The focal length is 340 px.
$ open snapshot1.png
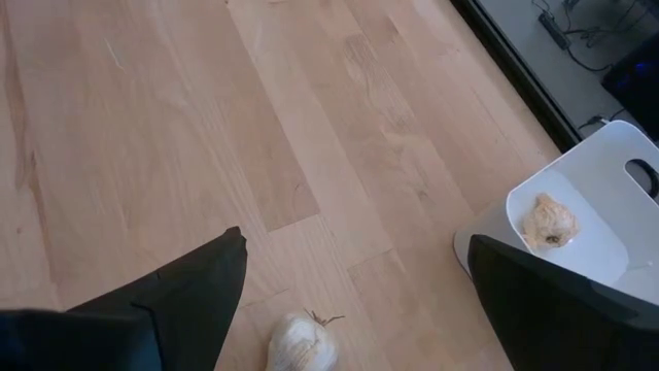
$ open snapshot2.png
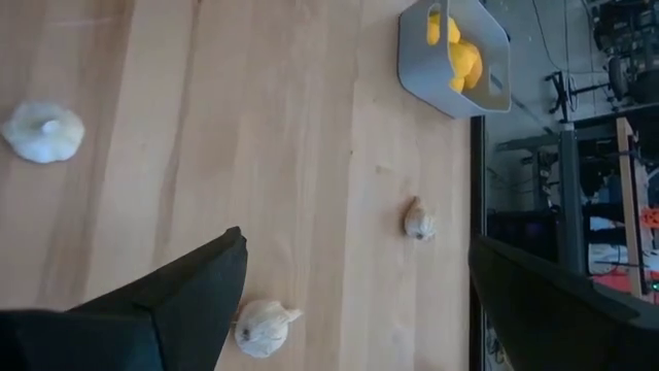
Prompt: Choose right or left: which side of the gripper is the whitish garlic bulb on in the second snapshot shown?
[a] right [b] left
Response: b

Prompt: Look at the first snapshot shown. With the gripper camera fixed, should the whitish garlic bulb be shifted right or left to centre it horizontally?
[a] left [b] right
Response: a

